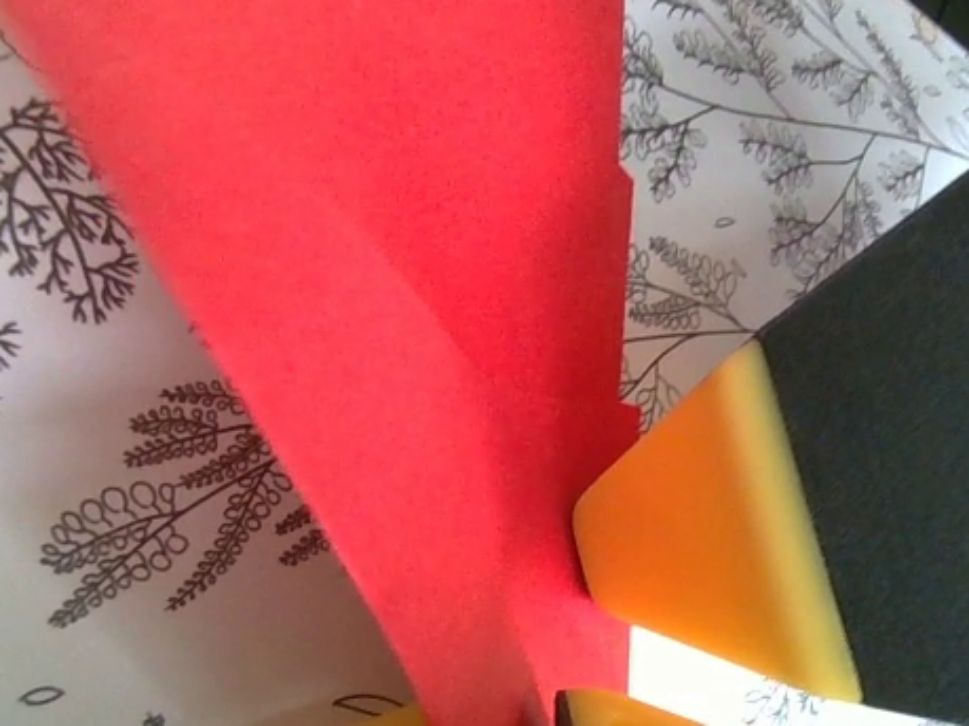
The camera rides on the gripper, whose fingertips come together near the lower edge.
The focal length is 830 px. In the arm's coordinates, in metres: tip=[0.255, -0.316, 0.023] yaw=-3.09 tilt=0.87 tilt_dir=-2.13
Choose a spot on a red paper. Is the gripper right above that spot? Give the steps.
Red paper: at (400, 296)
Going straight down, the gripper lands at: (529, 724)
Error right in the image: about -0.019 m
Error up in the image: about 0.048 m
Image right, in the arm's axes = (cos(yaw), sin(yaw)) = (cos(-3.09), sin(-3.09)) = (-0.999, -0.052)
Image up, in the arm's axes = (-sin(yaw), cos(yaw)) = (0.052, -0.999)
Move = error right * image right + error up * image up = -0.019 * (-0.999, -0.052) + 0.048 * (0.052, -0.999) = (0.021, -0.047) m
New position = tip + move = (0.255, -0.316) + (0.021, -0.047) = (0.276, -0.363) m
Distance to move = sqrt(0.021^2 + (-0.047)^2) = 0.051 m
Lined up (within 0.02 m)? 0.051 >= 0.02, so no
